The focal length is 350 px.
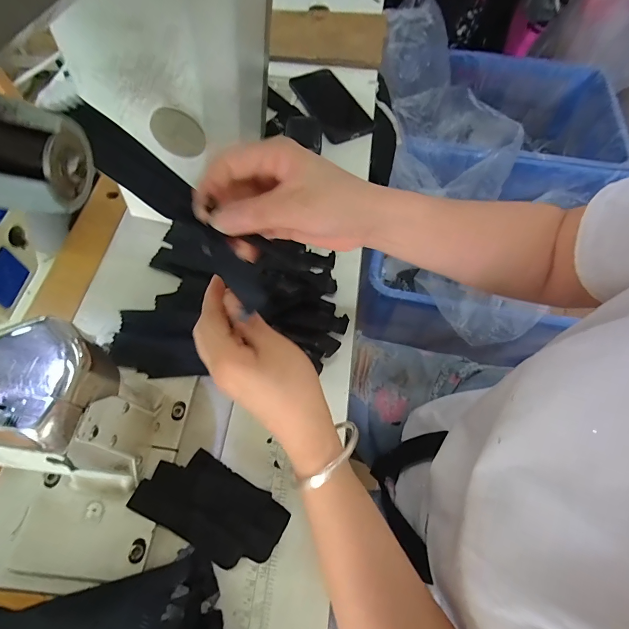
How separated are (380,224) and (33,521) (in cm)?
36.8

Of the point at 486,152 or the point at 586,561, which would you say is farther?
the point at 486,152

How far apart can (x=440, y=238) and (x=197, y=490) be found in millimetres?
297

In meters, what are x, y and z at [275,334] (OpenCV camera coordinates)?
(-0.029, 0.015, 0.263)

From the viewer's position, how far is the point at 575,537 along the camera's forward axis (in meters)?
0.180

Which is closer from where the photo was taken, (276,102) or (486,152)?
(276,102)

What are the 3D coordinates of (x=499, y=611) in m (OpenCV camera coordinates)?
(0.102, 0.164, 0.195)

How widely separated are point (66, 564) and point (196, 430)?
13.3 cm

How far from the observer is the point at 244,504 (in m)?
0.310

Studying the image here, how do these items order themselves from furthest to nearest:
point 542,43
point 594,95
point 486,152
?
1. point 542,43
2. point 594,95
3. point 486,152

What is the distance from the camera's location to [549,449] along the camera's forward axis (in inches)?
8.36

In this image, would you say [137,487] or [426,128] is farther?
[426,128]

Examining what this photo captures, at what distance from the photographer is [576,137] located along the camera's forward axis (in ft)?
3.182

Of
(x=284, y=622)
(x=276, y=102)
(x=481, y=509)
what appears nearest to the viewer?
(x=481, y=509)

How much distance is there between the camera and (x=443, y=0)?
930 millimetres

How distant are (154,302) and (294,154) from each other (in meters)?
0.238

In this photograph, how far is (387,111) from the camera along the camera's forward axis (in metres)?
0.569

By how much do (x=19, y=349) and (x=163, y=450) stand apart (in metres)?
0.178

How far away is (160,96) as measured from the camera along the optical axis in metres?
0.282

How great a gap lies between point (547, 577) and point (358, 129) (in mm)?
555

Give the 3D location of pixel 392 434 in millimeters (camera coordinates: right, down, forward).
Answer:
(115, 176, 516)

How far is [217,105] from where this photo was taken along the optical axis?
297 millimetres

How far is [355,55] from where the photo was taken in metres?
0.605
